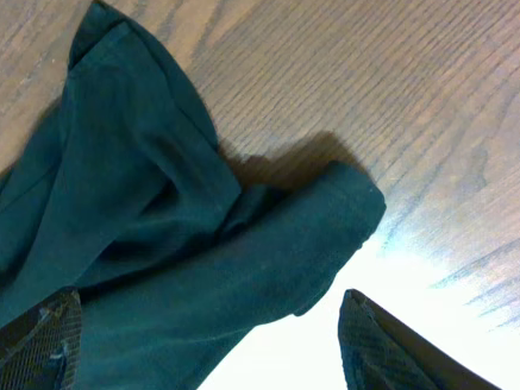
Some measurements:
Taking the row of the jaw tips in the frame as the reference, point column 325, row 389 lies below it.
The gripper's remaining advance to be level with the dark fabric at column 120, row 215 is 131 mm.
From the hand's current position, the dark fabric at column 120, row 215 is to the left.
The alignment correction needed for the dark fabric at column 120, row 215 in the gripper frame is 55 mm left and 47 mm down.
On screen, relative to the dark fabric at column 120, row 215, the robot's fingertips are lower.
